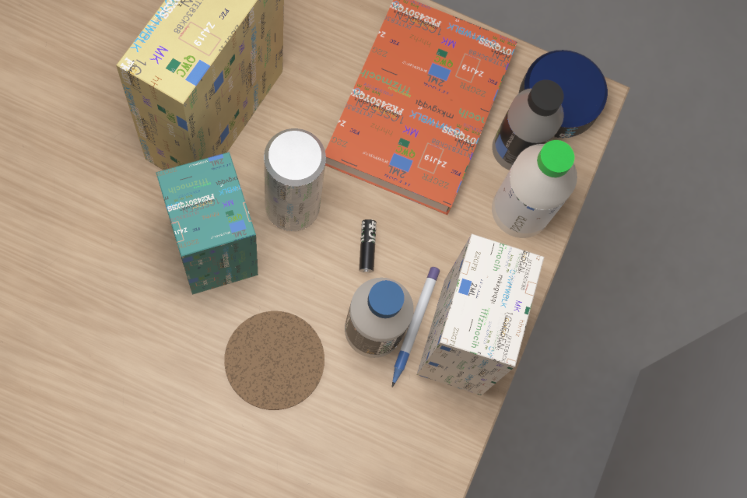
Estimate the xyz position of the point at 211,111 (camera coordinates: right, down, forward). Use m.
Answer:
(-0.140, -0.119, 0.915)

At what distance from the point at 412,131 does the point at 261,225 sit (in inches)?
6.85

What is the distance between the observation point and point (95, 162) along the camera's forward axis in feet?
3.362

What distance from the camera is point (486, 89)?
106.0 centimetres

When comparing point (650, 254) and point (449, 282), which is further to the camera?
point (650, 254)

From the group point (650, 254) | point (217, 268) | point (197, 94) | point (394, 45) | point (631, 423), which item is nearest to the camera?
point (197, 94)

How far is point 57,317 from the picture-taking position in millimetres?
978

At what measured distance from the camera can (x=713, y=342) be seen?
5.256ft

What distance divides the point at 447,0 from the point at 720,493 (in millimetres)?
1197

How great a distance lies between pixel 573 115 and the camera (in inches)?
41.21

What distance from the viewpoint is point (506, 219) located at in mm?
1016

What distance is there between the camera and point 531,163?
93.5cm

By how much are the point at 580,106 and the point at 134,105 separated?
1.432 feet

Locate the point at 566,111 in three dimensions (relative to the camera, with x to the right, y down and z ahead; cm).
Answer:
(19.2, -13.6, 104.7)

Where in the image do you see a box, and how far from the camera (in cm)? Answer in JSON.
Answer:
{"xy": [481, 315], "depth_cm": 86.1}

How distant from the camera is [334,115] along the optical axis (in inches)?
41.80

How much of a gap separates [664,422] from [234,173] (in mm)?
1019

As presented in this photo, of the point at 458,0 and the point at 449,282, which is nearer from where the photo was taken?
the point at 449,282
